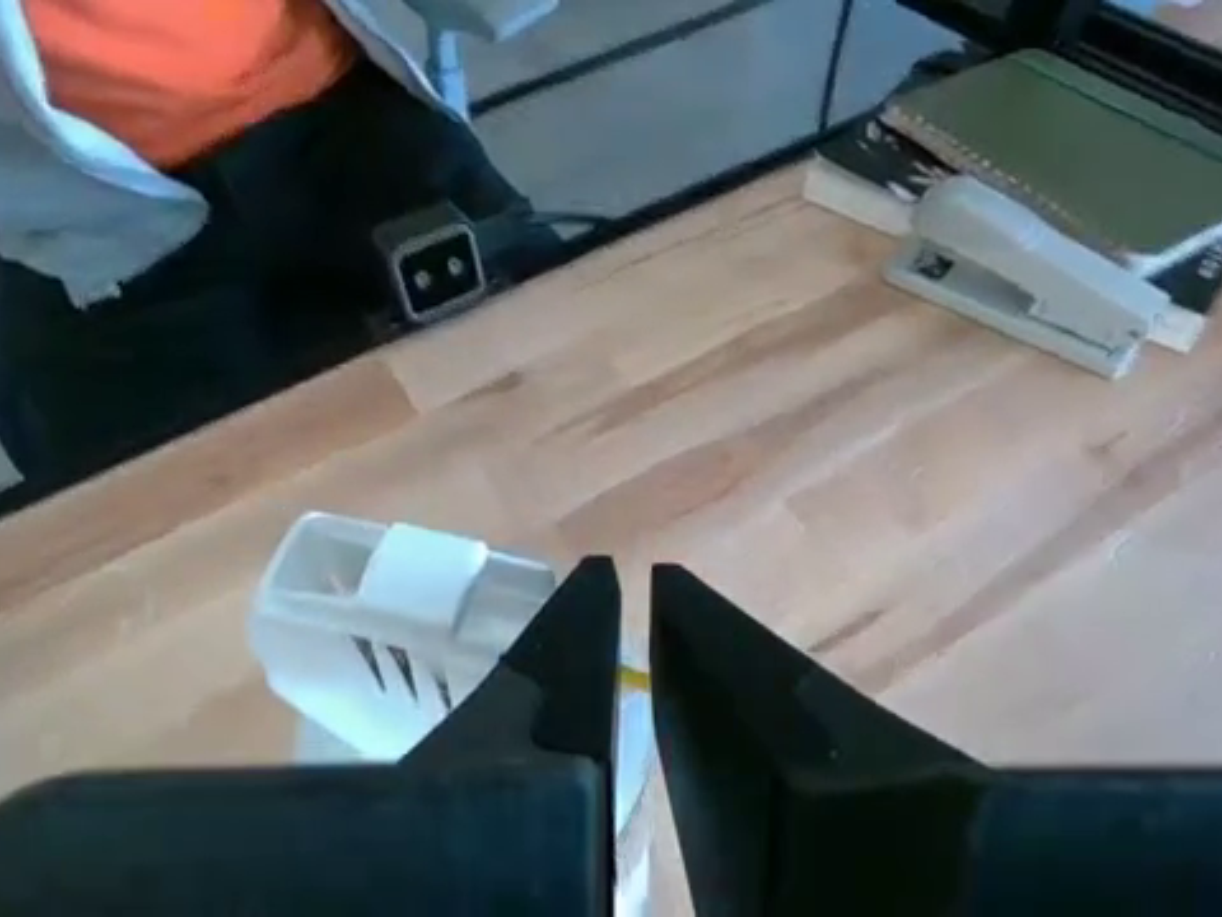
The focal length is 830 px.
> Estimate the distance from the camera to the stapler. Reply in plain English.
It's about 15.2 inches away.
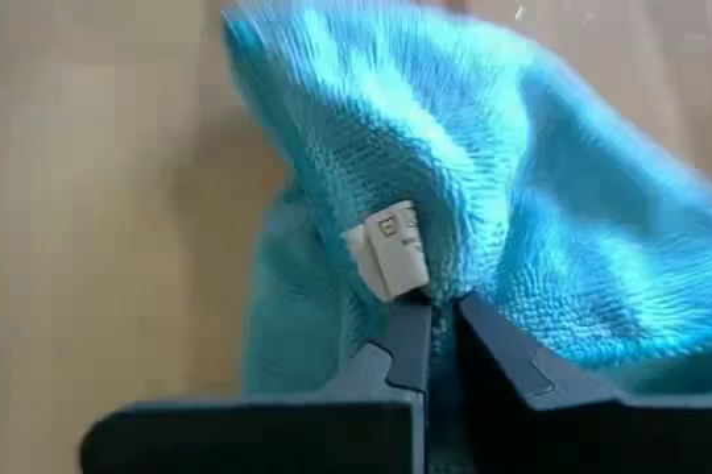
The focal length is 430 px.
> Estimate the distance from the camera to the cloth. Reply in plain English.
It's about 3.9 inches away.
